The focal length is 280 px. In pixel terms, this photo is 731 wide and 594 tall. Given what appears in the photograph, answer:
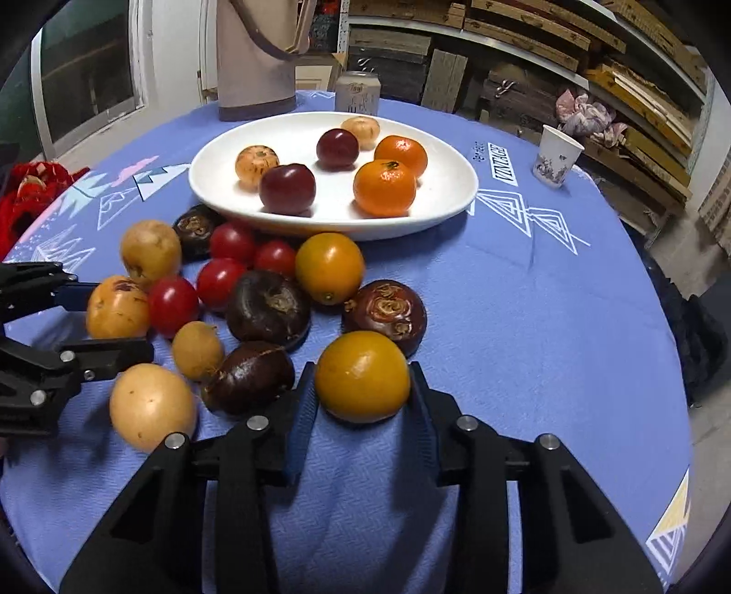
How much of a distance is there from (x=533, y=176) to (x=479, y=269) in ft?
0.937

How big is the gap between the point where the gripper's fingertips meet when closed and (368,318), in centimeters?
2.9

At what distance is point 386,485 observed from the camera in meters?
0.099

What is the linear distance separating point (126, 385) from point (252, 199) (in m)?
0.168

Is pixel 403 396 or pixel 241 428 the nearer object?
pixel 241 428

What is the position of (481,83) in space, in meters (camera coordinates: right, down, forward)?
(0.621, -1.122, 1.029)

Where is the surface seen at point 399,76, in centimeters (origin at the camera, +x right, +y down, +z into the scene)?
(17.9, -106.0, 101.0)

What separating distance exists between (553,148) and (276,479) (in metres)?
0.460

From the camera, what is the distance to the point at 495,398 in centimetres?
12.7

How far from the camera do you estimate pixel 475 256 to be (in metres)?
0.195

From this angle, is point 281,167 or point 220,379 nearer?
point 220,379

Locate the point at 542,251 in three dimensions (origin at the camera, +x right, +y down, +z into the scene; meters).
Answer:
(0.162, -0.044, 0.212)

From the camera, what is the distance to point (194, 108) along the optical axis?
1038mm

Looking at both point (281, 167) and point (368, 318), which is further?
point (281, 167)

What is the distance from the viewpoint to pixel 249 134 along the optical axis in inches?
10.09

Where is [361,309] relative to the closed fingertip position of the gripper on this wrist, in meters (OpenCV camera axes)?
(-0.001, -0.033, 0.004)

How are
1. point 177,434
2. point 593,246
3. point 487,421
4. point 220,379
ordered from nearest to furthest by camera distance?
point 177,434 < point 220,379 < point 487,421 < point 593,246

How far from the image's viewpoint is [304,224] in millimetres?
143

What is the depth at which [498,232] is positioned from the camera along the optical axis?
0.722ft

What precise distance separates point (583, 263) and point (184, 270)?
1.124ft

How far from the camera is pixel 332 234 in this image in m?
0.143

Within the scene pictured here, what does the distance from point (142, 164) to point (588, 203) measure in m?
0.686

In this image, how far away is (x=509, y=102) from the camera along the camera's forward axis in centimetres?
88.5

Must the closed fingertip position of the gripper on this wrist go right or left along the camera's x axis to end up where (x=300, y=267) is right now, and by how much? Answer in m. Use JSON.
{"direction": "left", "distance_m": 0.032}

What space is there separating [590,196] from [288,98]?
576 millimetres

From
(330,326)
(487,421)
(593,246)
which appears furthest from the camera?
(593,246)

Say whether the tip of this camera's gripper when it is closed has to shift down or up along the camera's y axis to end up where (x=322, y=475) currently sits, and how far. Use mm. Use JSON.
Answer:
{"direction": "down", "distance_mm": 36}
